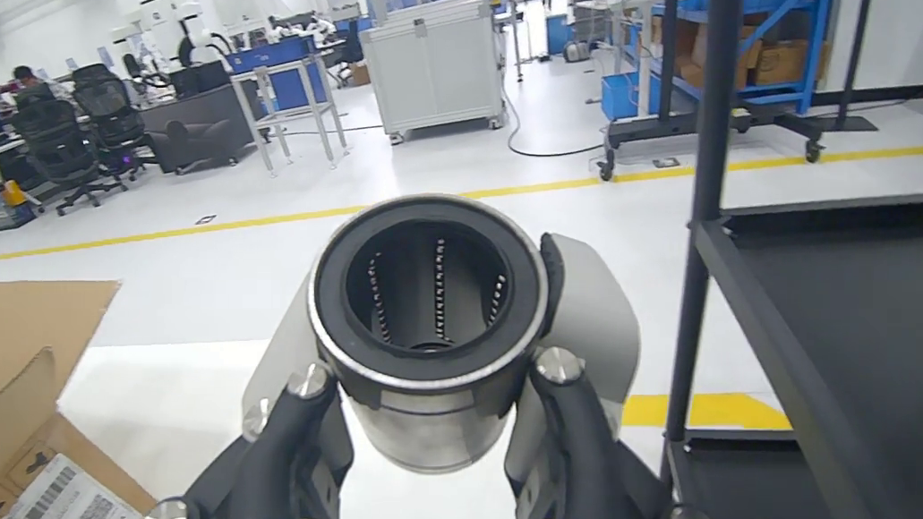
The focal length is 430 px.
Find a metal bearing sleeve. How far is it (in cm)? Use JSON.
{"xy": [431, 396], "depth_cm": 8.0}
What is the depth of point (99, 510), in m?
0.374
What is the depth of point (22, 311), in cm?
40.3
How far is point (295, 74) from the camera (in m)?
3.169
